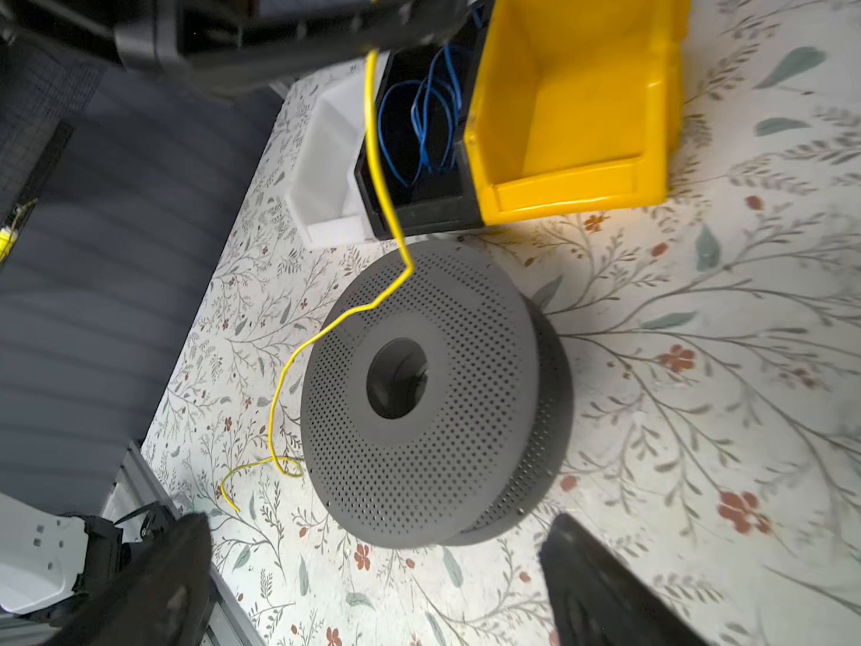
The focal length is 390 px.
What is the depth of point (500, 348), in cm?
23.1
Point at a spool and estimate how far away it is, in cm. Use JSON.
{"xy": [474, 396], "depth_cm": 23.2}
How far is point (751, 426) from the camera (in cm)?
19.9
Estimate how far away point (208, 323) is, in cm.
66.4
